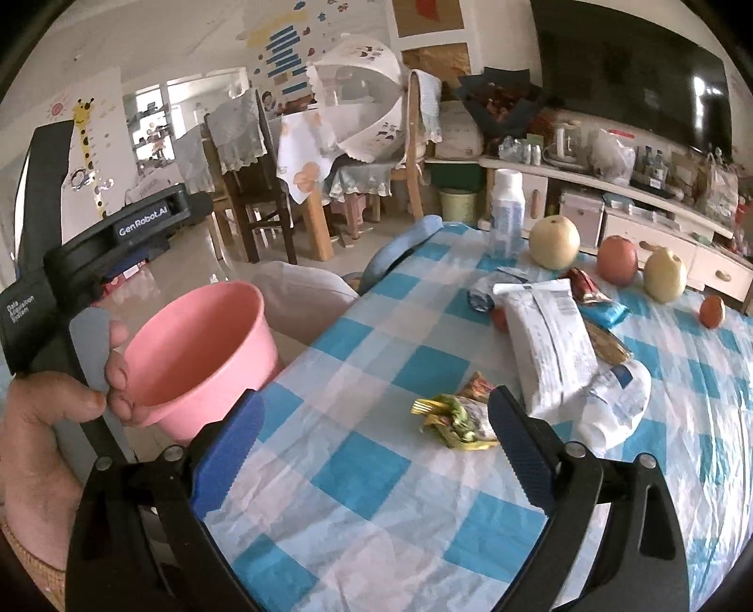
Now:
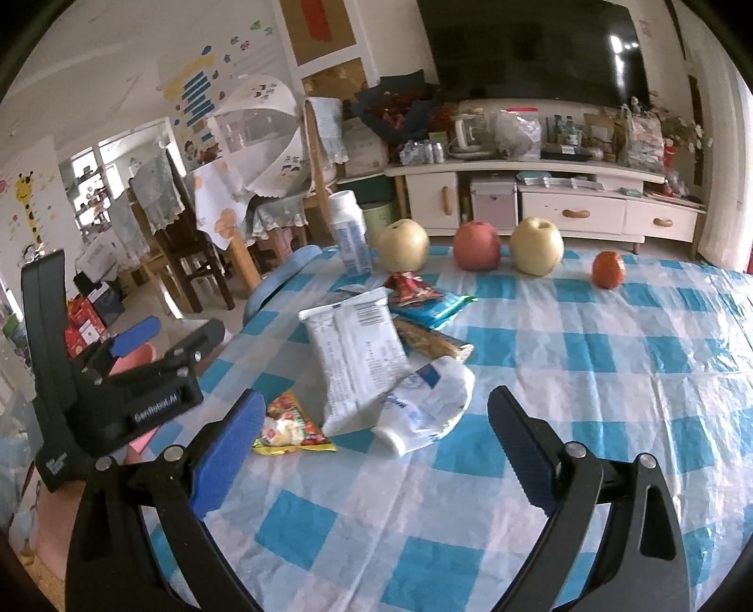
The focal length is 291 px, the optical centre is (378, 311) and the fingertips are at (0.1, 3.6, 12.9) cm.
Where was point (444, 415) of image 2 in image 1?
[632, 415]
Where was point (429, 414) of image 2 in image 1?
[623, 412]
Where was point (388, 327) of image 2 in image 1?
[580, 321]
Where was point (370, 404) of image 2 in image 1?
[572, 397]
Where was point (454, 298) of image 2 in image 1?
[618, 306]
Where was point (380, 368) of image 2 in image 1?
[580, 361]
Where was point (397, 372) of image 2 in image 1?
[592, 368]
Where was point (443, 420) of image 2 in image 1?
[630, 419]
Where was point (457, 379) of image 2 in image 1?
[643, 383]
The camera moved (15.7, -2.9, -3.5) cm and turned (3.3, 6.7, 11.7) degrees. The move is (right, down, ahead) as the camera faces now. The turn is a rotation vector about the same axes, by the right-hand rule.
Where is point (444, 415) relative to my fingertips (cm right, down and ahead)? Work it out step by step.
Same point in image 1: (632, 415)
Lens distortion: too large to triangulate
Depth ≈ 22.0 cm
Right of the camera ≈ 5.3 cm
Down from the camera ≈ 8.4 cm
From the fingertips = (right, down, depth) - fingertips = (5.3, 8.4, 22.0) - (0.1, 3.6, 12.9) = (5.2, 4.8, 9.1) cm
Is that point where the fingertips would close? no
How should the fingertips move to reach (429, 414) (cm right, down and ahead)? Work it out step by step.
Same point in image 1: (623, 412)
Lens distortion: too large to triangulate
Depth ≈ 22.3 cm
Right of the camera ≈ 4.1 cm
Down from the camera ≈ 8.3 cm
From the fingertips = (right, down, depth) - fingertips = (4.1, 8.3, 22.3) - (0.1, 3.6, 12.9) = (4.0, 4.7, 9.4) cm
Is that point where the fingertips would close? no
